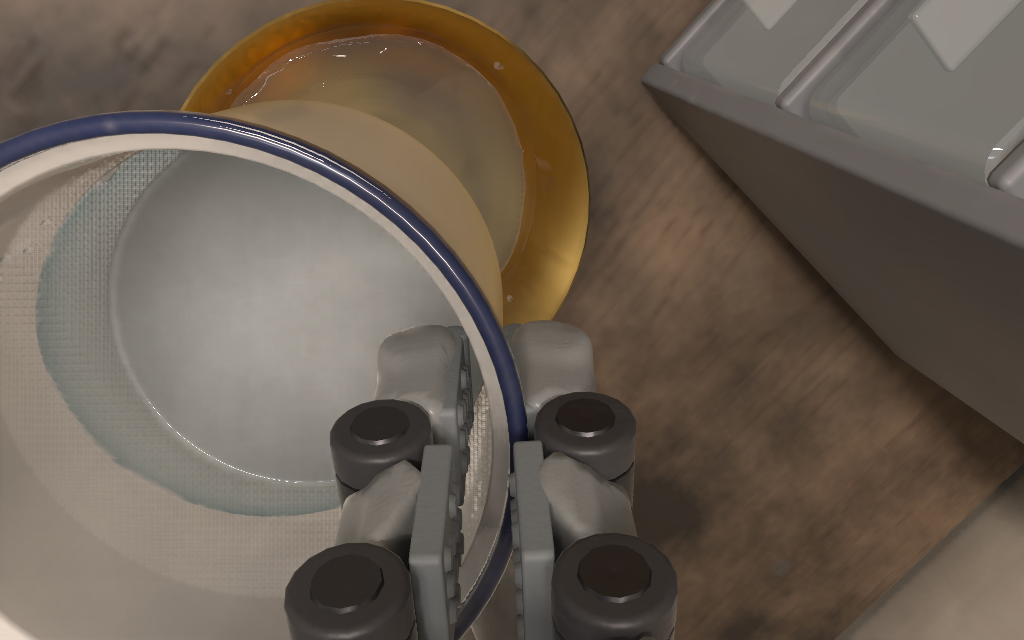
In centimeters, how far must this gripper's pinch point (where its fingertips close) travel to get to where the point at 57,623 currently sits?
7.1

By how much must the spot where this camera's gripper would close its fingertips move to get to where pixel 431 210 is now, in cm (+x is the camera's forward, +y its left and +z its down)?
(0.6, 0.8, -3.1)

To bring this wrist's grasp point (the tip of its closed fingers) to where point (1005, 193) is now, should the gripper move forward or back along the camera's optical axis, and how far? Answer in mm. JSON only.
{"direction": "forward", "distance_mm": 20}

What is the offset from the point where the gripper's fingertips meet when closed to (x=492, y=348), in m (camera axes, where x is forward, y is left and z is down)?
(-0.017, -0.001, -0.011)

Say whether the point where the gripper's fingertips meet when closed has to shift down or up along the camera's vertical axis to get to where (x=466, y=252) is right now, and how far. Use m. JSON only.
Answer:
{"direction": "up", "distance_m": 0.025}

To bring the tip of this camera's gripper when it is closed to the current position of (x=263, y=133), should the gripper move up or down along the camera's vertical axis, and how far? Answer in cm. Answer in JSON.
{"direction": "up", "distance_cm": 3.6}

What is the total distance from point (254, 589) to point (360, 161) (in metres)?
0.08

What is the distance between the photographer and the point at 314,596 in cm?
9.0

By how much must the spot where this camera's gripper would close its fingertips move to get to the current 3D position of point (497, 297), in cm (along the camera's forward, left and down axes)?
(2.9, -0.1, -1.9)

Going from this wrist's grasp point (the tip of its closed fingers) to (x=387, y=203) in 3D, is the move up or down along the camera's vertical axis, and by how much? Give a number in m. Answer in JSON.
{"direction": "up", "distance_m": 0.028}

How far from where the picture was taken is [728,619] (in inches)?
15.46

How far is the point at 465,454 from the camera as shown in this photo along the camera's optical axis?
0.414ft

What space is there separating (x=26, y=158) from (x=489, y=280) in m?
0.07

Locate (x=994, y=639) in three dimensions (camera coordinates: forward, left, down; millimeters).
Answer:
(371, -197, 131)

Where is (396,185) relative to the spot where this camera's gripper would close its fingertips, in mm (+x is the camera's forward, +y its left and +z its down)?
(1, 13, -34)

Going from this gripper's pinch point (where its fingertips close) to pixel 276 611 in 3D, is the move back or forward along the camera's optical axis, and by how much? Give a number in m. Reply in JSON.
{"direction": "forward", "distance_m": 0.022}

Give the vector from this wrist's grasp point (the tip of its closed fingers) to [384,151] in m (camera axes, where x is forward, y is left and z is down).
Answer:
(0.017, 0.017, -0.042)

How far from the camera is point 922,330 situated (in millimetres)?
267

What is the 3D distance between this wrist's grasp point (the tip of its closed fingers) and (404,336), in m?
0.02
